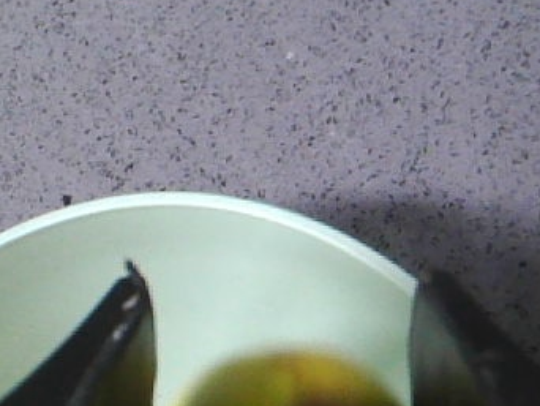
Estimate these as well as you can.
The estimated depth of the spot at pixel column 213, row 288 from the camera is 21.1 centimetres.
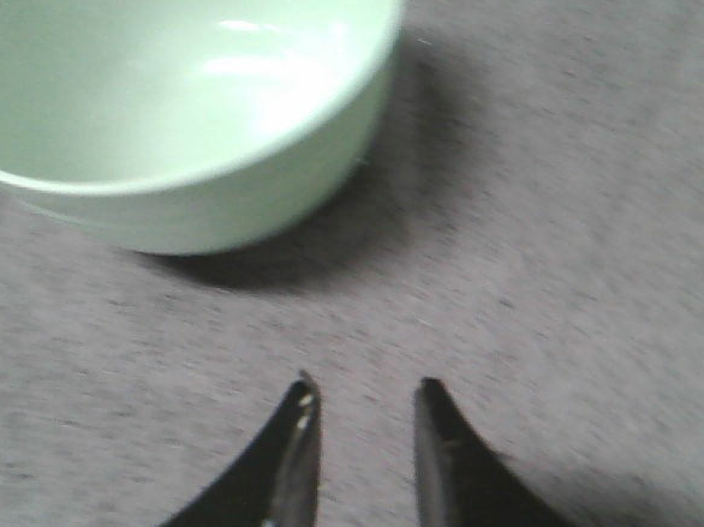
The estimated depth of the spot at pixel column 550, row 147 from the camera is 31.1 centimetres.
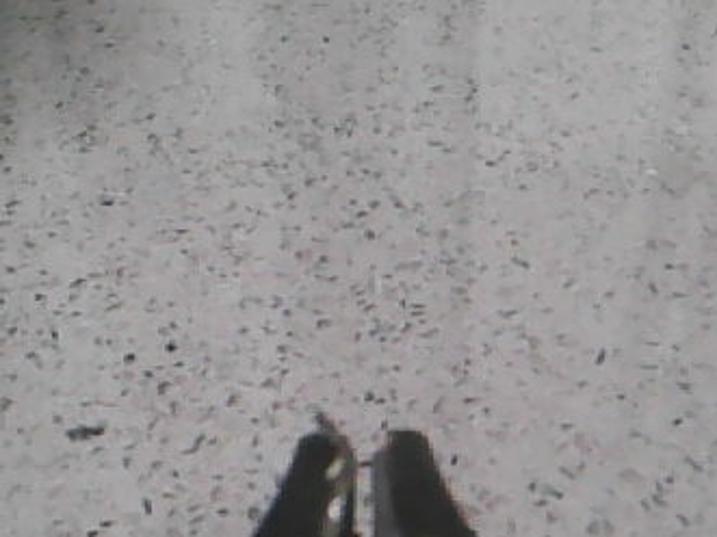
The estimated depth of the spot at pixel column 3, row 182 from the camera is 23.8 centimetres.
